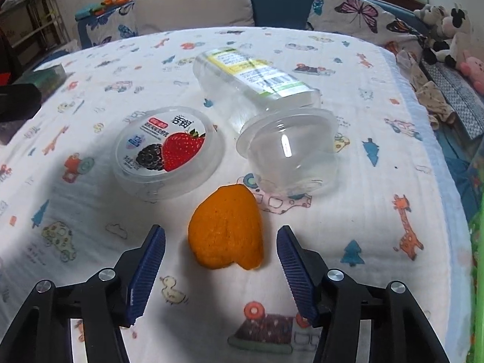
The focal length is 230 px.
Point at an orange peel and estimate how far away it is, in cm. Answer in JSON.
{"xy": [226, 226], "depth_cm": 11.7}
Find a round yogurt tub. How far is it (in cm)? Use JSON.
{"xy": [168, 151], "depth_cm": 16.7}
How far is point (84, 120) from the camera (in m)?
0.251
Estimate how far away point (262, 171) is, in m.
0.139
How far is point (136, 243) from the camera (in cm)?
14.2
